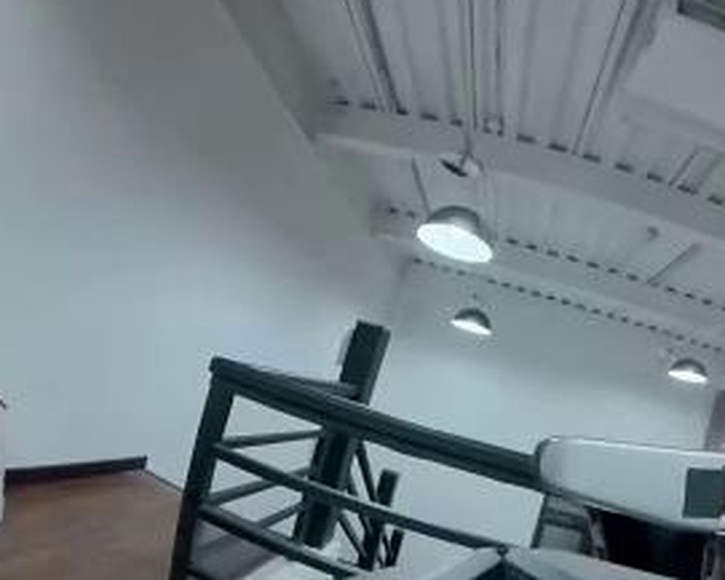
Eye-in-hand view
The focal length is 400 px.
As for the spot at (188, 175) and the spot at (680, 370), the farther away is the spot at (680, 370).
As for the spot at (284, 191) and the spot at (595, 1), the farther away is the spot at (284, 191).
As for the spot at (573, 167) and the spot at (576, 249), the farther away is the spot at (576, 249).
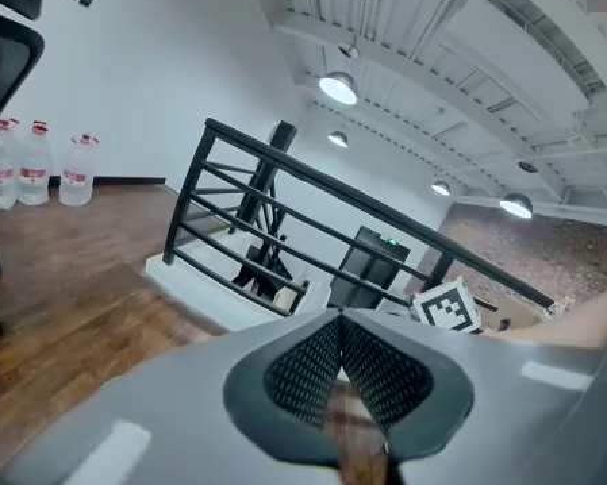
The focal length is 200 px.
As for the spot at (377, 272) and the spot at (257, 100), the farther away is the spot at (377, 272).
As for the spot at (408, 115) and the spot at (157, 137), the farther away is the spot at (408, 115).
As for the spot at (463, 43) and the spot at (291, 197), the farther away is the spot at (291, 197).
